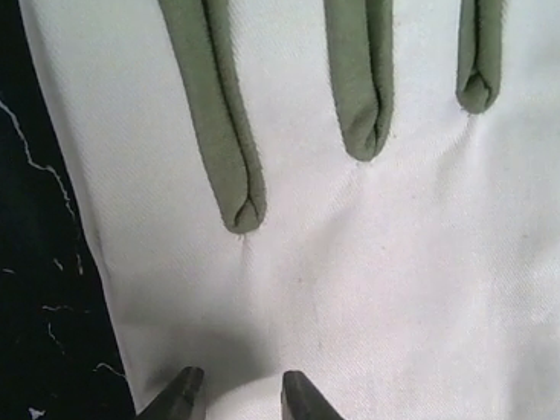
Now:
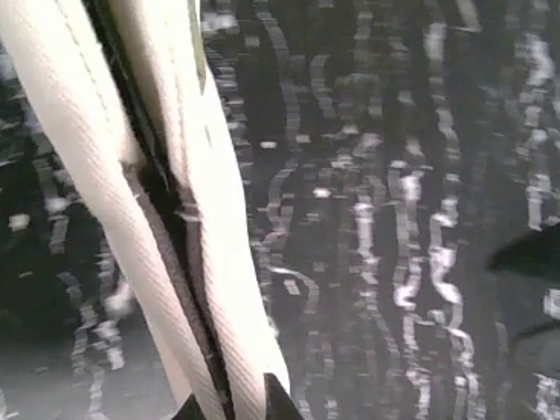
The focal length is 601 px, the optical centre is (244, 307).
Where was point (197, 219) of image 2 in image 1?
moved
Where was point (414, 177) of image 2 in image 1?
out of view
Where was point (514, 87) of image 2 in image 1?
out of view
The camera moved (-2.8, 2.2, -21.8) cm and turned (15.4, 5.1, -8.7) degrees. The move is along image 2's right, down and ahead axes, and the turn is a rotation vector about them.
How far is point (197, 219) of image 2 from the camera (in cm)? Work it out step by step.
Match in image 1: it moved, so can't triangulate
Depth by eye ~ 10.6 cm
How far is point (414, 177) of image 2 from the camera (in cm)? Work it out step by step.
Match in image 1: out of view, so can't triangulate
Depth by eye ~ 43.1 cm
